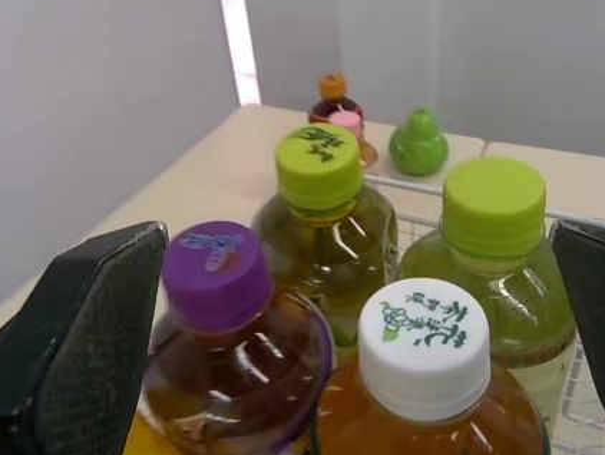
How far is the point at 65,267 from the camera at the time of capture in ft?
0.253

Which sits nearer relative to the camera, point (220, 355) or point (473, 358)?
point (473, 358)

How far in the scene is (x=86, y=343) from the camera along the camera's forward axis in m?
0.070

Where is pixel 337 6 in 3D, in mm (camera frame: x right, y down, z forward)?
(58, -364, 907)

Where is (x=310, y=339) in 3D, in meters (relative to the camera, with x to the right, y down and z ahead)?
(0.003, 0.036, 0.185)

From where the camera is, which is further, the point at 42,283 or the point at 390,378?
the point at 390,378

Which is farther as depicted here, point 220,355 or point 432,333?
point 220,355

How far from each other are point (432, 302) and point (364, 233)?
0.083m

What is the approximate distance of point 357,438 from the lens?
0.468 feet

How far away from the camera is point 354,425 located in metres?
0.144

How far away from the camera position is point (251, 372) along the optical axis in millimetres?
171

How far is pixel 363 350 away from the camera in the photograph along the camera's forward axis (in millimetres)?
137

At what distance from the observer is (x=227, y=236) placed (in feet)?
0.563

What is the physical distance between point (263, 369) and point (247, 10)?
0.943 meters

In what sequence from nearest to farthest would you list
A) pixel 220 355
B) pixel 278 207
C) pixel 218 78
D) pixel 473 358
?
pixel 473 358 → pixel 220 355 → pixel 278 207 → pixel 218 78

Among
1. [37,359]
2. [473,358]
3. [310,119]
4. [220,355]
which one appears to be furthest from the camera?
[310,119]

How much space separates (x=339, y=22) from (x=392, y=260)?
77.6 cm

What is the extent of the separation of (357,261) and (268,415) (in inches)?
2.89

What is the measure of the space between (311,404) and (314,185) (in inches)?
2.82

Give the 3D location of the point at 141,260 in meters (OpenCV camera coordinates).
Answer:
(-0.025, 0.005, 0.091)

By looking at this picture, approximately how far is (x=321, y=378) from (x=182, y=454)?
0.151 feet

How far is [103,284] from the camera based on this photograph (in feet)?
0.246

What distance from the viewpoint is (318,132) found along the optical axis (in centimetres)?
21.2
